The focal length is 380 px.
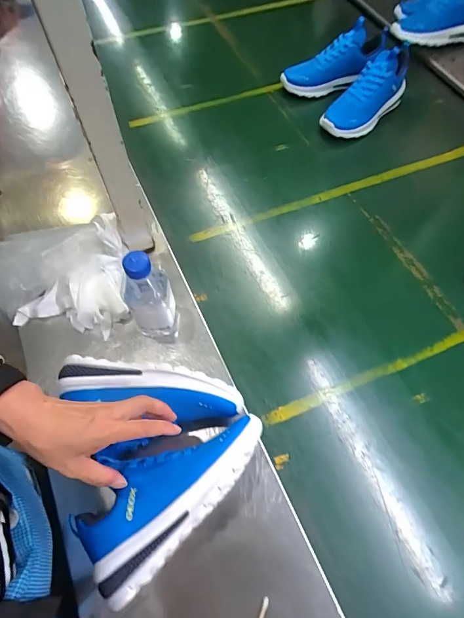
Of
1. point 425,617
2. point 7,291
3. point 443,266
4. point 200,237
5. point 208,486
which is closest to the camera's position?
point 208,486

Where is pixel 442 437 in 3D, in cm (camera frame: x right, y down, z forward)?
(29.6, 18.1, 53.0)

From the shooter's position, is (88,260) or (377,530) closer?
(377,530)

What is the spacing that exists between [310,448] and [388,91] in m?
0.717

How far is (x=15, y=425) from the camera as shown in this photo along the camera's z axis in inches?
12.90

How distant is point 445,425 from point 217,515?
1.120 ft

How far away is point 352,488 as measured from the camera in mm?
498

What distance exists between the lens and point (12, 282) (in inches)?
21.70

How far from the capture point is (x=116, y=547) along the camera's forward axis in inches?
15.11

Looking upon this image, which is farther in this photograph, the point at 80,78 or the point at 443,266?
the point at 443,266

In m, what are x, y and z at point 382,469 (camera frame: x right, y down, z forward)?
(0.204, 0.218, 0.510)

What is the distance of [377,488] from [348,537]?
73mm

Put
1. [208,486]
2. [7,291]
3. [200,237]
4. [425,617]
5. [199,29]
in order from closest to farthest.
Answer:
[208,486]
[425,617]
[7,291]
[200,237]
[199,29]

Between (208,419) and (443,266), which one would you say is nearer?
(208,419)

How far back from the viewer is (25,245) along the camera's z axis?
54.2 cm

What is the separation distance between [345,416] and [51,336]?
461mm

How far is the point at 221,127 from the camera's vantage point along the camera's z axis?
3.085 feet

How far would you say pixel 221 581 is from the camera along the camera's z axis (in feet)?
1.438

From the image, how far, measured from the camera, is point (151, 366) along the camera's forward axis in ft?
1.495

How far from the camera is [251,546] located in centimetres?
44.5

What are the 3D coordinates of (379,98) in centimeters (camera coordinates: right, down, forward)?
(30.0, -42.8, 76.5)

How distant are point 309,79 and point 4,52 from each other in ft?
2.828

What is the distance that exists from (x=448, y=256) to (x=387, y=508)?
34.46 inches
